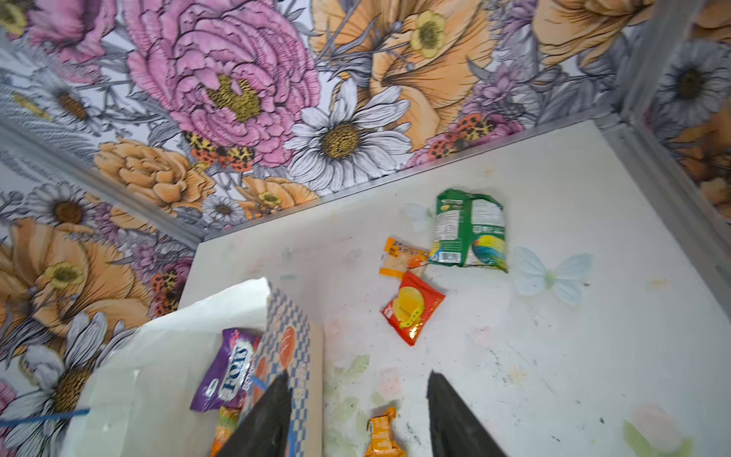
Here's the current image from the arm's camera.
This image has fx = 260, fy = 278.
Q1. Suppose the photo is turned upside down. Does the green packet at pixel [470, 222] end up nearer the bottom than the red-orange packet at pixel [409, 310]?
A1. Yes

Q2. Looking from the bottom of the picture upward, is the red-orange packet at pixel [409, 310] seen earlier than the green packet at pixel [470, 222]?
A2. Yes

